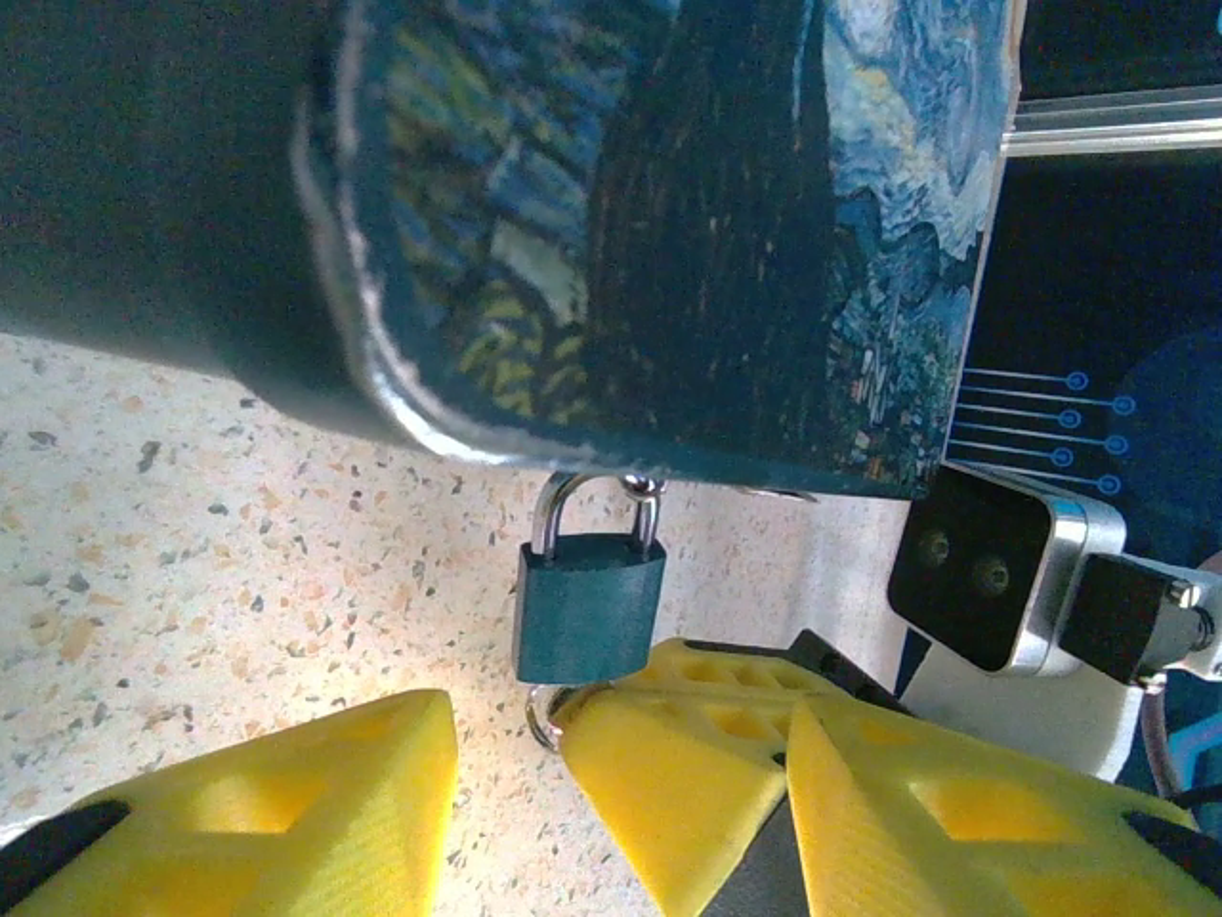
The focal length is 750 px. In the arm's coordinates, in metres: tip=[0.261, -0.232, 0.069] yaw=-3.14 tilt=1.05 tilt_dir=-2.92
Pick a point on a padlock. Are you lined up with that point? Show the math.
Padlock: pixel (587, 587)
Spot straight below the gripper: (312, 611)
Gap right in the image ≈ 0.022 m
Gap up in the image ≈ 0.006 m
Image right, in the arm's axes = (cos(yaw), sin(yaw)) = (cos(-3.14), sin(-3.14)) = (-1.000, -0.002)
Image up, in the arm's axes = (-sin(yaw), cos(yaw)) = (0.002, -1.000)
Move = gap right · image right + gap up · image up = 0.022 · (-1.000, -0.002) + 0.006 · (0.002, -1.000) = (-0.022, -0.006) m
Goal = tip + move = (0.261, -0.232) + (-0.022, -0.006) = (0.239, -0.238) m
Distance to move = √((-0.022)² + (-0.006)²) = 0.023 m
Lined up (within 0.02 m)? 0.023 ≥ 0.02, so no
